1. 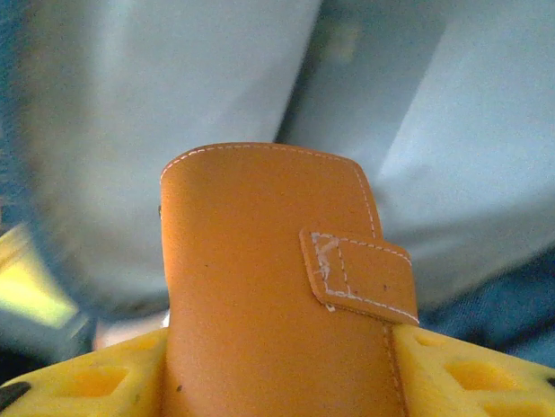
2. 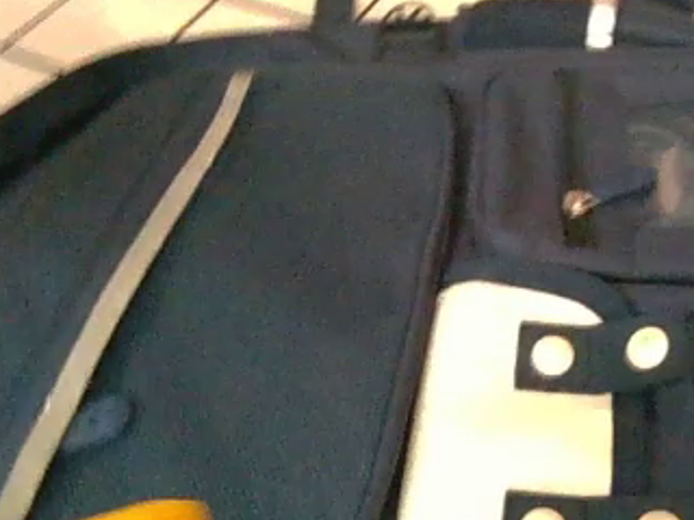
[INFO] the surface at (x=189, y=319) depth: 12.2 inches
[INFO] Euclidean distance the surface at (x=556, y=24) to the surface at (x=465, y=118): 3.2 inches
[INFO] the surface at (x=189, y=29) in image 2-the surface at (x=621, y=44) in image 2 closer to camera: the surface at (x=621, y=44) in image 2
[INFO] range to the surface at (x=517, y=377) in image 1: 2.5 inches
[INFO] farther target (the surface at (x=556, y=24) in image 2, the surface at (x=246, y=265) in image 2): the surface at (x=556, y=24) in image 2
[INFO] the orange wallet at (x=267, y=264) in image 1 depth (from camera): 3.0 inches
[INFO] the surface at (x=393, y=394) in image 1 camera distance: 2.9 inches
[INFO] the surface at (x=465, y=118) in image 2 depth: 14.4 inches
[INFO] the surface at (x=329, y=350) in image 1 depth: 2.8 inches
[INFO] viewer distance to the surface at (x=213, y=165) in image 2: 14.3 inches
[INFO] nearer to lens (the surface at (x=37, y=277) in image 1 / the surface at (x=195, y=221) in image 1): the surface at (x=195, y=221) in image 1
